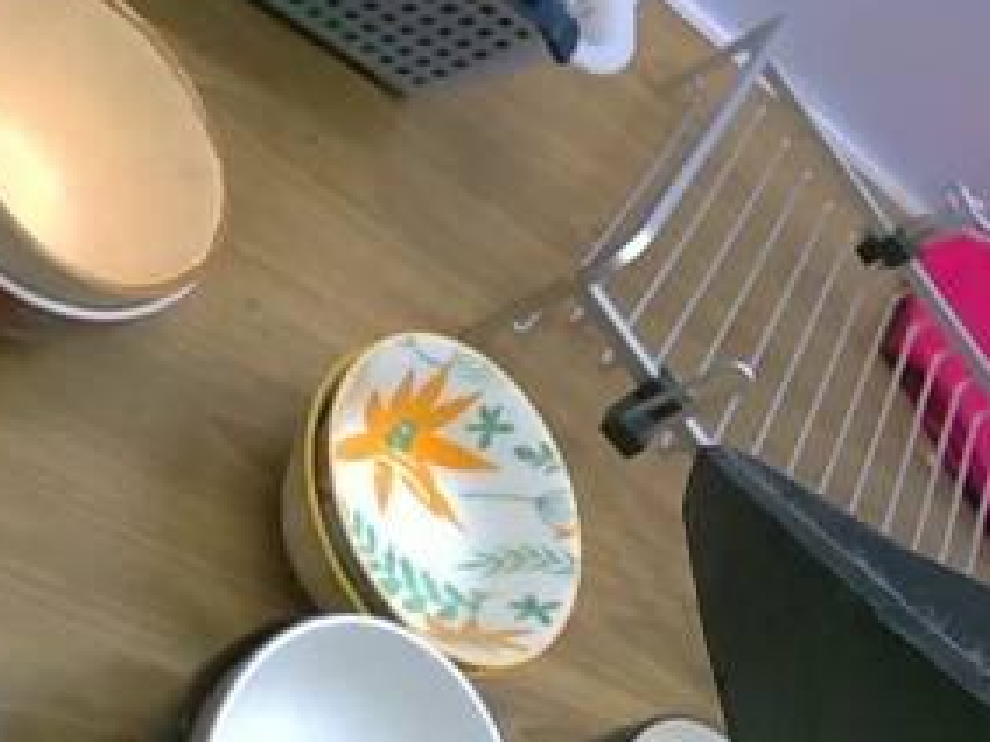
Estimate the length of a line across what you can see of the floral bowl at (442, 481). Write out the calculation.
Real size ≈ 12.0 cm
Edges: (366, 352), (532, 656)
Size in the image = √((532 - 366)² + (656 - 352)²) = 346 px
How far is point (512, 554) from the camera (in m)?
0.514
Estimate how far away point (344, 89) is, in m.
0.634
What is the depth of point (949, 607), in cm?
9.7
